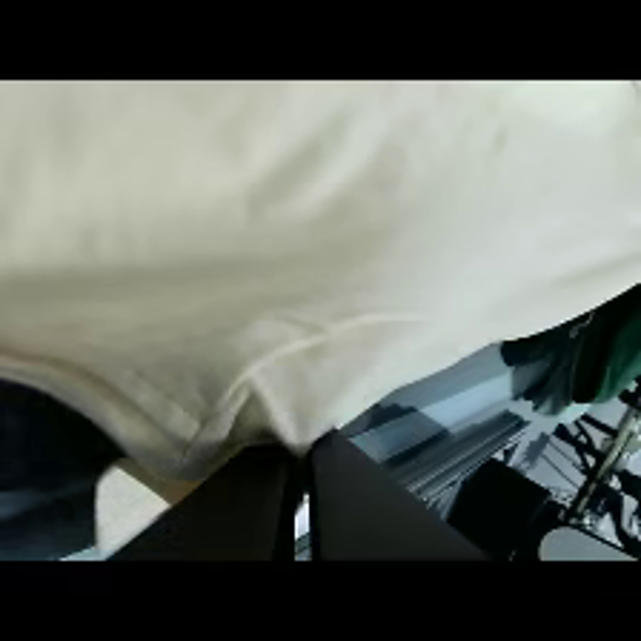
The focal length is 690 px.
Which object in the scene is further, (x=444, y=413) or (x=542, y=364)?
(x=542, y=364)

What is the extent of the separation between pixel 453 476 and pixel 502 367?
0.116 m

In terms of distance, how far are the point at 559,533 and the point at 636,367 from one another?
0.944 ft

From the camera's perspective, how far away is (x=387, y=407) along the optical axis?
474 millimetres

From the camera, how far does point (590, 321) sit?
2.669 ft

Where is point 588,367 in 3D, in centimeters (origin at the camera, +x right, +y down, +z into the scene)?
(34.7, 4.3, 82.4)

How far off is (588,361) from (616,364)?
3.1 cm

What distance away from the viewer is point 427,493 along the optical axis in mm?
615

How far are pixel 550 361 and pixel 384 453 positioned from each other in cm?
41.0

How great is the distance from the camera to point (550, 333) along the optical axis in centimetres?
77.6

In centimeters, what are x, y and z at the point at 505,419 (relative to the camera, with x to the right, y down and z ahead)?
(23.8, 10.1, 79.4)

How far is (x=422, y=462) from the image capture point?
60.8cm

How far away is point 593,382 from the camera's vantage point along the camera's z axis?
81.9 cm

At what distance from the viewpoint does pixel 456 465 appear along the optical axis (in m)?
0.671

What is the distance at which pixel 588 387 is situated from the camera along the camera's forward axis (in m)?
0.824

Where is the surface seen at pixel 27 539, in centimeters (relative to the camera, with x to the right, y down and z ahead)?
(-9.8, 7.5, 24.9)

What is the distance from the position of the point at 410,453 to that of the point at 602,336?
14.61 inches

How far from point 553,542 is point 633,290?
31.6 cm

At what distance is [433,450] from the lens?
0.623 meters
